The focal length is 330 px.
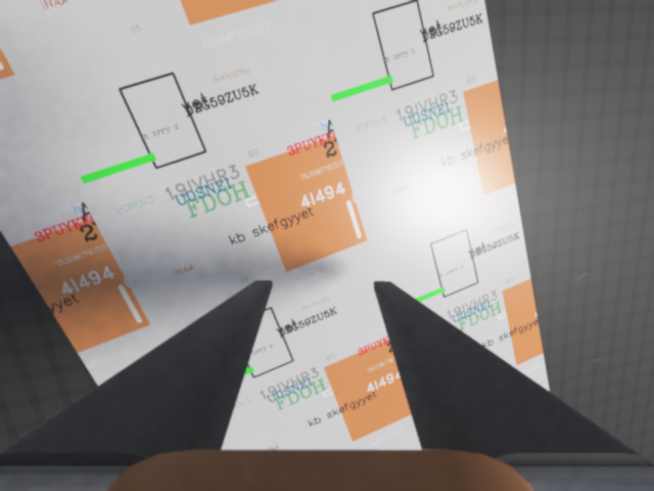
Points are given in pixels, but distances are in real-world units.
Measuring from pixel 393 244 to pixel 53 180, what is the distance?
0.14 meters

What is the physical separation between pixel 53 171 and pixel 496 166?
185 mm

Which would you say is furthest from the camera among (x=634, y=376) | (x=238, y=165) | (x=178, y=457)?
(x=634, y=376)

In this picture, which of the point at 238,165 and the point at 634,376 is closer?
the point at 238,165

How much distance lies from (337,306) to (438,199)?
6.9cm

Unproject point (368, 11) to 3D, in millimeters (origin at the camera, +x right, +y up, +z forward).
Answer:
(16, 93, 132)

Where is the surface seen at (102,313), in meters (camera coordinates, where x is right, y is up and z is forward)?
(-0.092, -0.028, 0.136)

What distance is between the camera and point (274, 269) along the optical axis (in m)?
0.15

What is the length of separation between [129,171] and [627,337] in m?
0.28

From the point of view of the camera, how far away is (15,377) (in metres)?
0.14

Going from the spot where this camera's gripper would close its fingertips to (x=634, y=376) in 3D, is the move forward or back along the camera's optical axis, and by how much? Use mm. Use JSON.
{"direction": "forward", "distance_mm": 75}

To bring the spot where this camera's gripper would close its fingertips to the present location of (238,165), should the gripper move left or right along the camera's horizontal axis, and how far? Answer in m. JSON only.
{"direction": "left", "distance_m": 0.034}

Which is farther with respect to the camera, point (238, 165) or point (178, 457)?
point (238, 165)

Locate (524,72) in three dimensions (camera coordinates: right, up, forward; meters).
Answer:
(0.090, 0.079, 0.151)

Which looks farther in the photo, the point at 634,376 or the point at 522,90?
the point at 634,376

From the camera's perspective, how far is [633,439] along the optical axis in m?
0.22

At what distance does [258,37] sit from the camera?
0.13 metres

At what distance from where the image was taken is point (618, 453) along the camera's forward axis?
4.6cm

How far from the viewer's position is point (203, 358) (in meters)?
0.07

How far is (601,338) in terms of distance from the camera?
19.7cm

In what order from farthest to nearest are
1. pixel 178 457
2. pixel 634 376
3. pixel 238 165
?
pixel 634 376 > pixel 238 165 > pixel 178 457

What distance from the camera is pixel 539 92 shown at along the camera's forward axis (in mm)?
155

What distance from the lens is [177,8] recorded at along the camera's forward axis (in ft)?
0.39

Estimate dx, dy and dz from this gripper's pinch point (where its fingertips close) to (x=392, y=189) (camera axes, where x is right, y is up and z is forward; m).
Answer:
(0.031, 0.041, 0.015)

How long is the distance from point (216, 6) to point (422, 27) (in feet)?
0.27

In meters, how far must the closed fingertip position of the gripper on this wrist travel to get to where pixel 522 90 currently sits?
0.13

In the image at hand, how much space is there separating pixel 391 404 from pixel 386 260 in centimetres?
7.9
